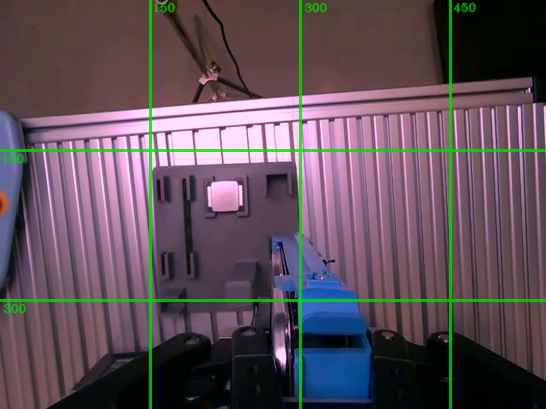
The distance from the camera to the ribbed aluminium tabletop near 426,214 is 0.495m.
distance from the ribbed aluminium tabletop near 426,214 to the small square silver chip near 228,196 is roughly 0.294m
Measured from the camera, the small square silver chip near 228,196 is 0.468m away.
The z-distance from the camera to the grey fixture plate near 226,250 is 0.486m.
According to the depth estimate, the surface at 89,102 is 1.227m from the camera.
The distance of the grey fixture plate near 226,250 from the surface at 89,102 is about 1.063m.
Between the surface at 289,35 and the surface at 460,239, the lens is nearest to the surface at 460,239.
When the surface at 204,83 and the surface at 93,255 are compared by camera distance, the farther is the surface at 204,83.
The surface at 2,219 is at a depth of 0.444m.
